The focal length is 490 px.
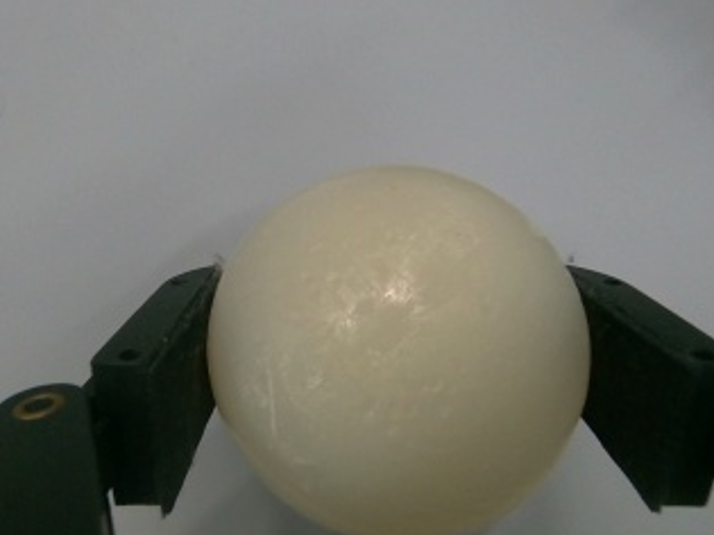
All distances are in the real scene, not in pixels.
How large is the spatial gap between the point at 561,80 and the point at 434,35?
1.88 inches

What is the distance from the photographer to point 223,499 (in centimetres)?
11.5

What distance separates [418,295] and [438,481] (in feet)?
0.087

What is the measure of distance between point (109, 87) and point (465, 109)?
0.122 metres

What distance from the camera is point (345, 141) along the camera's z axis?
16.0 cm

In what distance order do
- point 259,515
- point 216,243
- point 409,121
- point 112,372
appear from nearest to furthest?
point 112,372 → point 259,515 → point 216,243 → point 409,121

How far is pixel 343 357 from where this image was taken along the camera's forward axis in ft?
0.237

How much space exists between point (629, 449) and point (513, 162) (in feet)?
0.332

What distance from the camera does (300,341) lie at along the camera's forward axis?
0.242 feet

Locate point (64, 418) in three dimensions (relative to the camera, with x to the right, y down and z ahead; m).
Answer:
(-0.037, 0.019, 0.061)

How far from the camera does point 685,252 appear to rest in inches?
5.83

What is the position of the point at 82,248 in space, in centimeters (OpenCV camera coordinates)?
(-8.0, -0.6, 14.0)

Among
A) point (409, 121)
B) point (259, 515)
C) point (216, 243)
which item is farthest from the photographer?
point (409, 121)

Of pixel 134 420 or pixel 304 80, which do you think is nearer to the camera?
pixel 134 420

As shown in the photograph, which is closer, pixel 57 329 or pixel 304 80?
pixel 57 329

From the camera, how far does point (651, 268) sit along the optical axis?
14.5 centimetres

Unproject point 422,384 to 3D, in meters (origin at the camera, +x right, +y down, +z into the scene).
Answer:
(0.009, 0.017, 0.071)

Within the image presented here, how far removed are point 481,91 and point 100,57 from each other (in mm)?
135

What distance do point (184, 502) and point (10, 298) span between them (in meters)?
0.076

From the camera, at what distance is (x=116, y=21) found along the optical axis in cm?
17.9

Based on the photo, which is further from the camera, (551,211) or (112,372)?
(551,211)

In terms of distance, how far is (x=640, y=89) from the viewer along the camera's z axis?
0.174m

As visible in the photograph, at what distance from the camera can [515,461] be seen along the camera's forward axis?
7.3 cm
